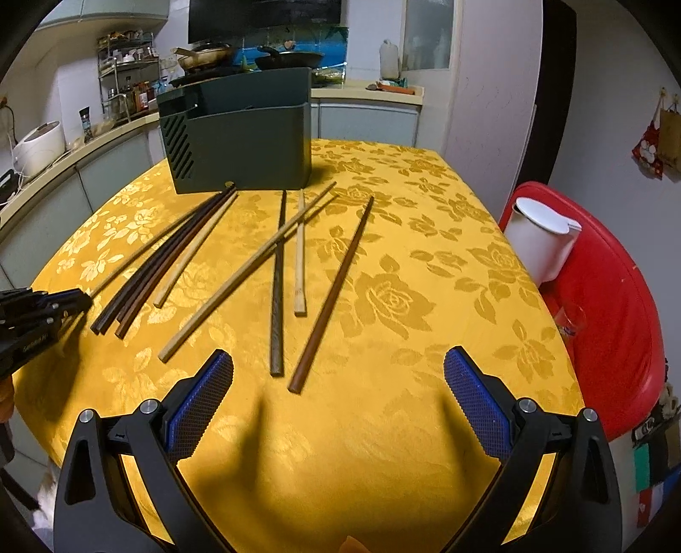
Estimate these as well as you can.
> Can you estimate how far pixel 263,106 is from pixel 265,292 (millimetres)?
259
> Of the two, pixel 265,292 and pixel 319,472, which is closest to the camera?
pixel 319,472
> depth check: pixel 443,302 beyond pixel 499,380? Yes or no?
yes
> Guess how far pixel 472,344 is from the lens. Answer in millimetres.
167
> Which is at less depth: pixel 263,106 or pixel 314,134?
pixel 263,106
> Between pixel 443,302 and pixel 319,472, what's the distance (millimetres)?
152
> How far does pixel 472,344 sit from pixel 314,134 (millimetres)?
985
